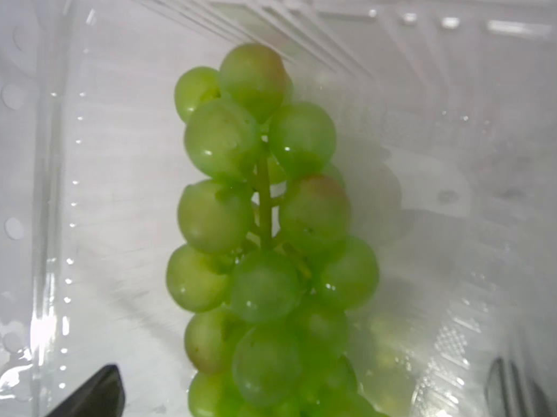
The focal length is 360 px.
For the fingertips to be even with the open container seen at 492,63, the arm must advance 0.036 m.
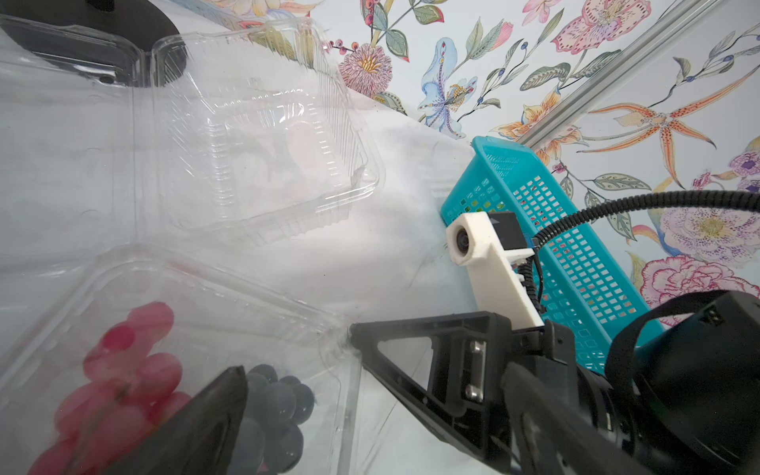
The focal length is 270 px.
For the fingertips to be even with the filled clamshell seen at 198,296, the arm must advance 0.072 m.
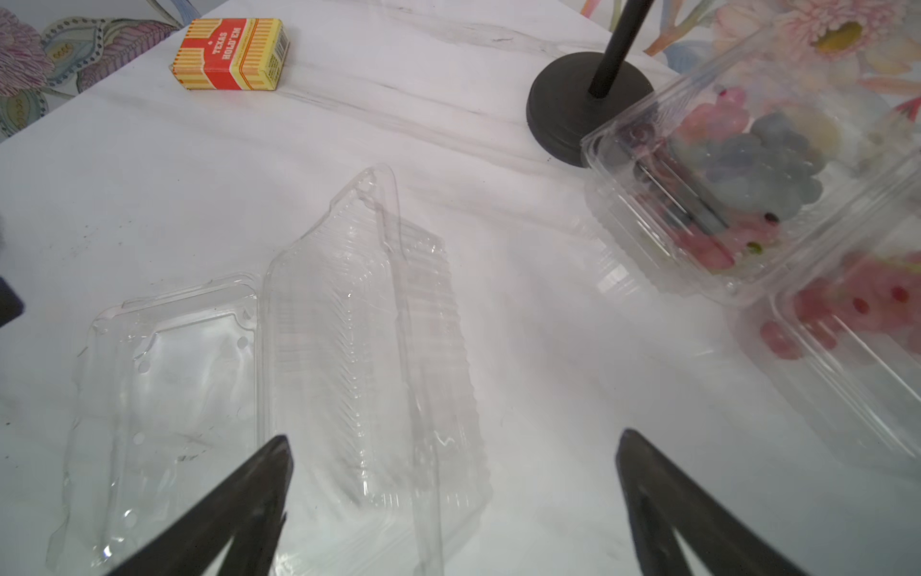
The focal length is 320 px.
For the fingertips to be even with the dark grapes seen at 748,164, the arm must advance 0.140 m.
